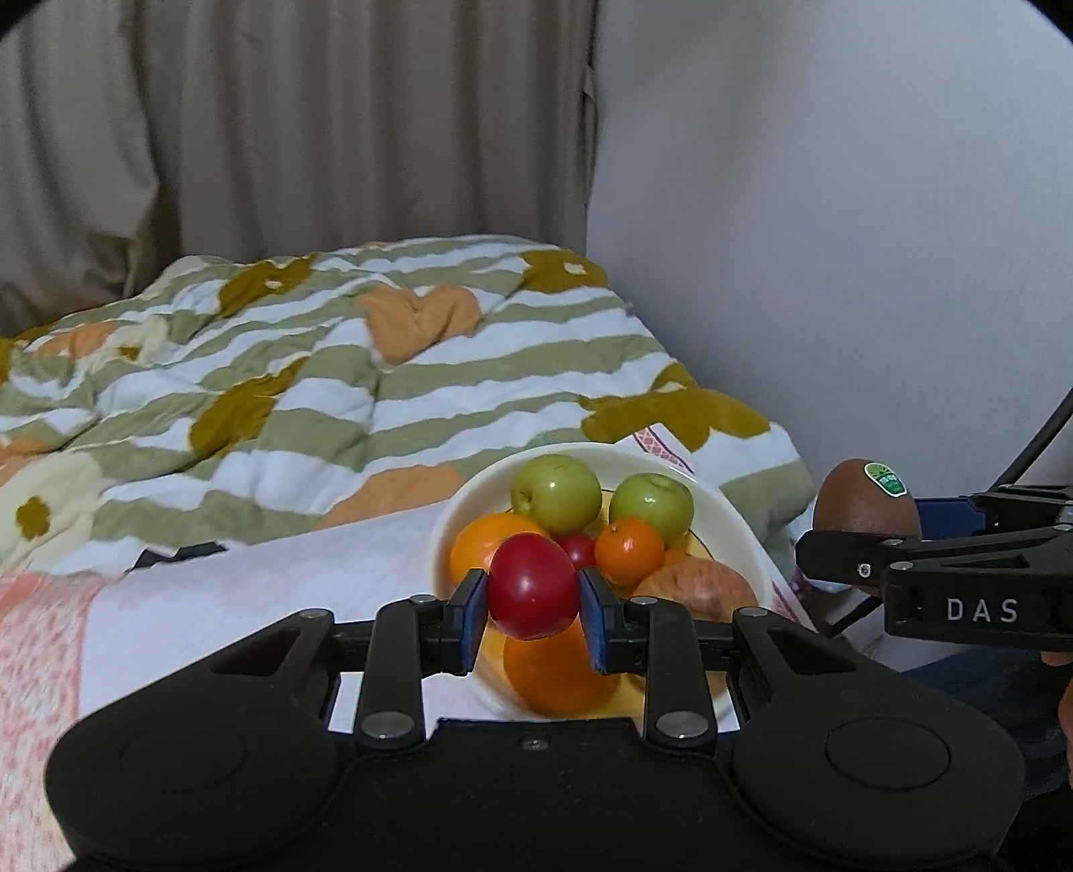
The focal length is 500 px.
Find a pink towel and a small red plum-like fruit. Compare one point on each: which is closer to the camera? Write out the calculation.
Pink towel: at (235, 597), depth ≈ 26.8 cm
Small red plum-like fruit: at (532, 585), depth ≈ 14.0 cm
Comparison: 14.0 < 26.8
Answer: small red plum-like fruit
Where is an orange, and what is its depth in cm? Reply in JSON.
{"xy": [557, 671], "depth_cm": 21.9}
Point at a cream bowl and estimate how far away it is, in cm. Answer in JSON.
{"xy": [731, 517], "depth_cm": 30.7}
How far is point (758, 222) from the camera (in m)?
0.724
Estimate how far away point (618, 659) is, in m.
0.104
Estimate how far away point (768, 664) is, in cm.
7.6
